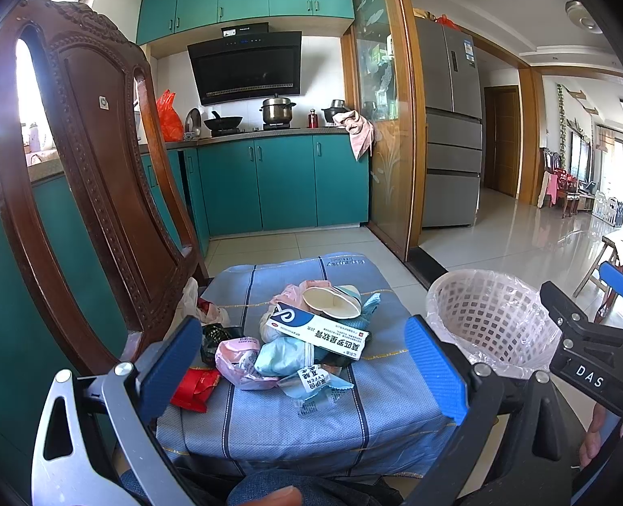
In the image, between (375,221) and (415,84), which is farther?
(375,221)

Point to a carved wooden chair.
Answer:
(90, 182)

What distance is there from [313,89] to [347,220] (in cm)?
125.7

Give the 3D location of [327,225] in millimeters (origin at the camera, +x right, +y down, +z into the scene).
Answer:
(124, -214, 1945)

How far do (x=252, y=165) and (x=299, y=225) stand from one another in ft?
1.906

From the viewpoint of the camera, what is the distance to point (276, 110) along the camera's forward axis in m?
1.662

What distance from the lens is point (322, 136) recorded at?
1.636 m

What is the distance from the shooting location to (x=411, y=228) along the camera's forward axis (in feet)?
4.521

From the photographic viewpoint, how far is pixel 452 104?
57.97 inches

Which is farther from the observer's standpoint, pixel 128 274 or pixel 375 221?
pixel 375 221

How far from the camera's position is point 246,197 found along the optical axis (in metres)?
1.746

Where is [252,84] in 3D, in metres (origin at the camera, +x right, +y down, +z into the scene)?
(-0.486, -1.433, 1.718)

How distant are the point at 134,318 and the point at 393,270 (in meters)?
1.352

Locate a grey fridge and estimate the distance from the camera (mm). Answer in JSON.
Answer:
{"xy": [454, 150], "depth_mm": 1641}

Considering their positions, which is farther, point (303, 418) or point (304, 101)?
point (304, 101)

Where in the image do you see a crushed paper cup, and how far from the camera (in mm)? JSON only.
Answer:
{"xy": [332, 301], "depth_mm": 360}

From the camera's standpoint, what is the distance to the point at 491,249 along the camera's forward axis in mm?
1587

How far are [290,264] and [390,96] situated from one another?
1.350 meters

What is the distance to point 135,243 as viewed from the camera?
29.0 centimetres

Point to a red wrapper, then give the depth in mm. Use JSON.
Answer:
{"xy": [195, 388], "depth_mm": 252}

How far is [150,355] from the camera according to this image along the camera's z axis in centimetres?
7.2
